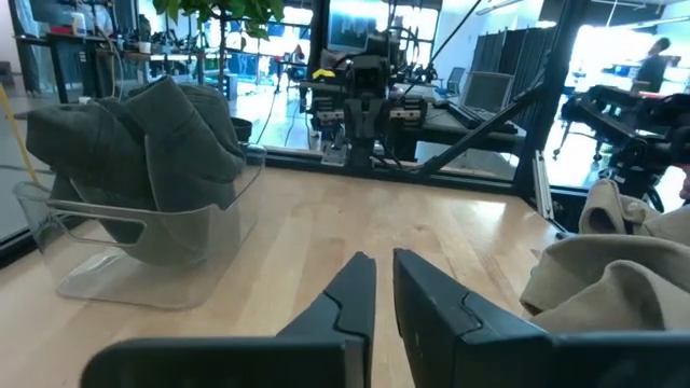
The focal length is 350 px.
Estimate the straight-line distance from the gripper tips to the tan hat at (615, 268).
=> 12.8 cm
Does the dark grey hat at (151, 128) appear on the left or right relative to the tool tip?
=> left
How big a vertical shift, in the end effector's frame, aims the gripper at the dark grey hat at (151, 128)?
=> 0.6 cm up
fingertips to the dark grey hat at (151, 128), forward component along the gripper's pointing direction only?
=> 22.7 cm
